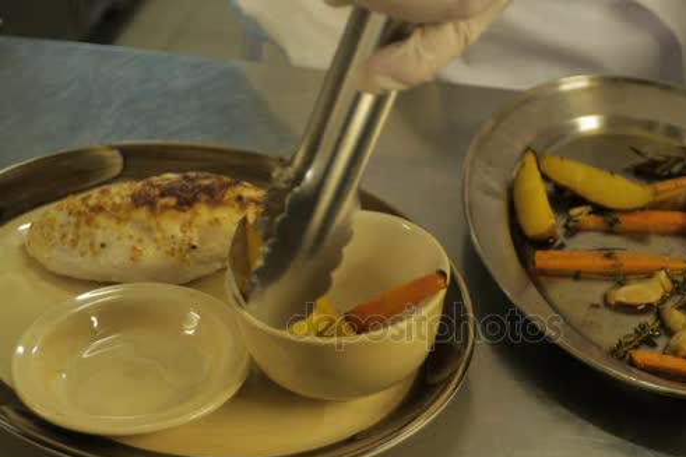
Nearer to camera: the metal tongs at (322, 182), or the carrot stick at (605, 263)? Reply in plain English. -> Looking at the metal tongs at (322, 182) and the carrot stick at (605, 263), the camera sits closer to the metal tongs.
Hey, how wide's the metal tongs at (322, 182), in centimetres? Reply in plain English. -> Measured across, the metal tongs at (322, 182) comes to 3.7 cm.
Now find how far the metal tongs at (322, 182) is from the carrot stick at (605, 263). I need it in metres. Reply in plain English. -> Going straight from the carrot stick at (605, 263) to the metal tongs at (322, 182) covers 0.242 m.
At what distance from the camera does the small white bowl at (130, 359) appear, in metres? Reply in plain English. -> Along the camera's viewing axis, the small white bowl at (130, 359) is 0.641 m out.
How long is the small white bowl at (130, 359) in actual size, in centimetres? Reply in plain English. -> Judging from the image, the small white bowl at (130, 359) is about 11.8 cm long.
